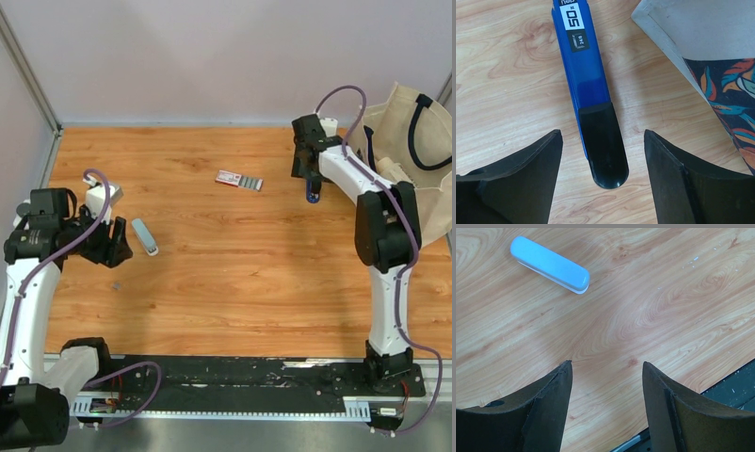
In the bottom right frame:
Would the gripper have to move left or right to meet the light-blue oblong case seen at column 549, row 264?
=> left
